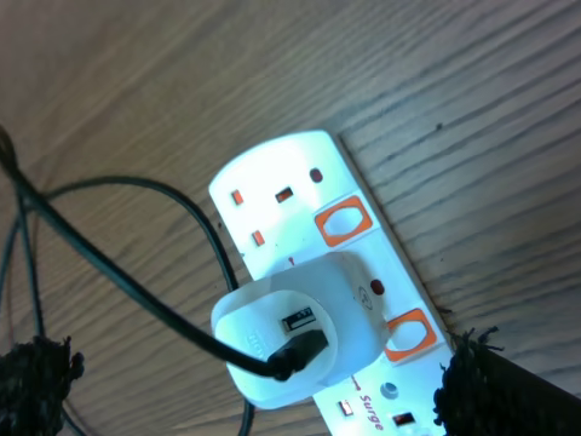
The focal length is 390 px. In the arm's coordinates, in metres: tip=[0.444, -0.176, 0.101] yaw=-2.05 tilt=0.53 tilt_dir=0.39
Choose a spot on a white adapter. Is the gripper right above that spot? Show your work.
White adapter: at (311, 297)
Going straight down, the gripper lands at: (320, 301)
Offset right in the picture ≈ -0.003 m
Offset up in the picture ≈ 0.002 m
Picture right, in the arm's axes = (cos(yaw), sin(yaw)) = (cos(-2.05), sin(-2.05)) = (-0.461, -0.887)
Picture up, in the arm's axes = (-sin(yaw), cos(yaw)) = (0.887, -0.461)
Move = offset right × picture right + offset up × picture up = -0.003 × (-0.461, -0.887) + 0.002 × (0.887, -0.461) = (0.003, 0.002) m
Goal = tip + move = (0.444, -0.176) + (0.003, 0.002) = (0.447, -0.174) m
Distance to move = √(0.003² + 0.002²) = 0.004 m
Lined up (within 0.02 m)? 0.004 < 0.02, so yes
